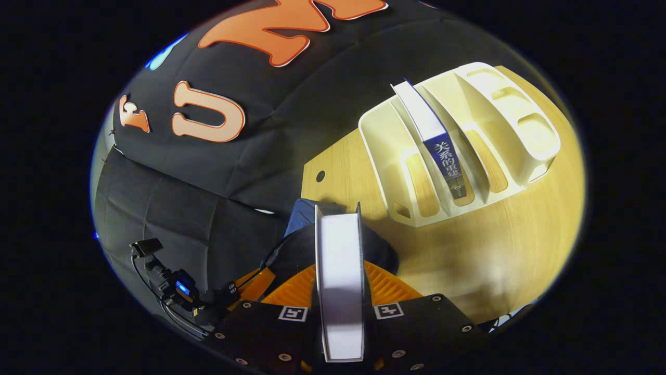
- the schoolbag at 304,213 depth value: 19.1 inches
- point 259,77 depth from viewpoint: 11.8 inches
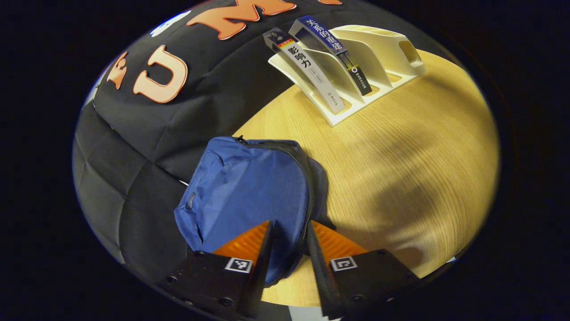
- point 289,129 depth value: 14.7 inches
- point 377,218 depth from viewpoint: 5.1 inches
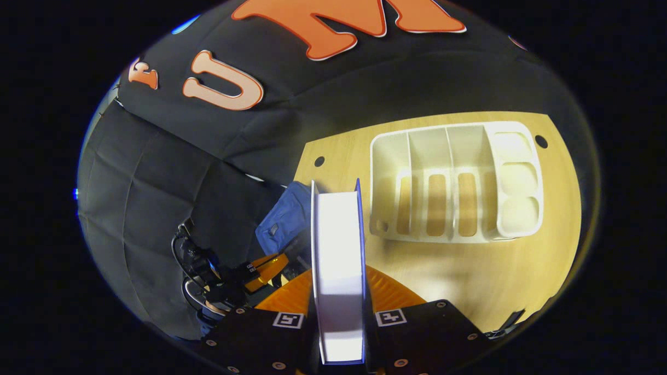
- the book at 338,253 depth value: 4.5 inches
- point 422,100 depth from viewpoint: 16.0 inches
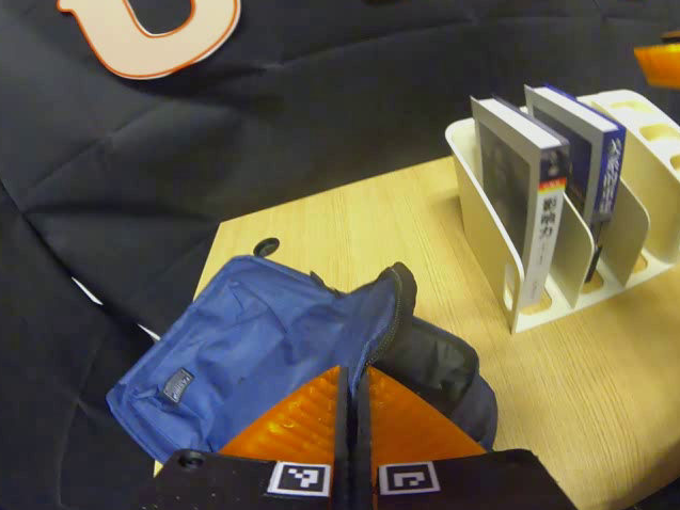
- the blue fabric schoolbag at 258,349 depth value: 14.0 inches
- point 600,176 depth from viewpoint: 10.0 inches
